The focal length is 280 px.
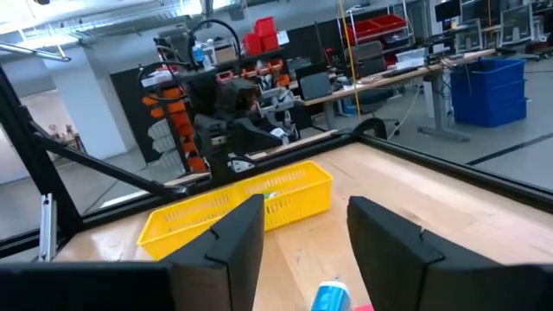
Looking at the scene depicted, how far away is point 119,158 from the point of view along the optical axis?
446.4 centimetres

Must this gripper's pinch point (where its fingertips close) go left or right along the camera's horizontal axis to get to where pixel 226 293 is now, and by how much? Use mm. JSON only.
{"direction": "left", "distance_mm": 21}

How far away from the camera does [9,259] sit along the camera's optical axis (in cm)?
59.7

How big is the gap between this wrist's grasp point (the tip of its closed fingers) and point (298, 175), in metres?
0.418

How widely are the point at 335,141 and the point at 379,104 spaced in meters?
2.836

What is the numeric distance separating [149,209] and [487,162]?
2.340m

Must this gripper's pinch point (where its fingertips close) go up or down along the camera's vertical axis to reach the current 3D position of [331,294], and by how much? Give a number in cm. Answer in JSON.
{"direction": "down", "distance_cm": 10.8}

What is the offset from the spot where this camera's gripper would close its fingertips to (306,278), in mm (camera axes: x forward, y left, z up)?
(213, -22, -123)

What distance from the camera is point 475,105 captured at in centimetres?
270.3

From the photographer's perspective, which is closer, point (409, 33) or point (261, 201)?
point (261, 201)

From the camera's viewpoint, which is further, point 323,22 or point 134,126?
point 323,22

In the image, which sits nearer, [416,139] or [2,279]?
[2,279]

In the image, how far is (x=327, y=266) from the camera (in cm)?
33.1

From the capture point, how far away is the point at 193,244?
6.6cm

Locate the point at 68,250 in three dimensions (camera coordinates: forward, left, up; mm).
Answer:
(557, 422, -189)

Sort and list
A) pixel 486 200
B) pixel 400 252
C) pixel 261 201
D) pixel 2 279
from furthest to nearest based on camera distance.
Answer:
1. pixel 486 200
2. pixel 261 201
3. pixel 400 252
4. pixel 2 279

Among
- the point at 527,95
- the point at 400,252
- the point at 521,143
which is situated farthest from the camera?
the point at 527,95

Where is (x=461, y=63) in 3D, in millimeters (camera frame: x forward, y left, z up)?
(2431, -1611, 816)

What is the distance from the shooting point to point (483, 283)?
0.144 feet

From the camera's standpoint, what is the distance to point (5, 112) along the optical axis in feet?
1.780

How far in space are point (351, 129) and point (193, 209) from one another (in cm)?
46.3

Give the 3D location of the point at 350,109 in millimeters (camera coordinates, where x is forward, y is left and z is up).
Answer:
(3693, -951, 622)

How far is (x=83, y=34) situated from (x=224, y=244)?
17.490ft

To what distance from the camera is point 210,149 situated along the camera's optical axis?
0.425 meters

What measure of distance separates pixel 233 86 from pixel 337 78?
95.99 inches

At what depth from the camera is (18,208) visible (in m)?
3.164

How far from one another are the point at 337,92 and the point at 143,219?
1.948 meters
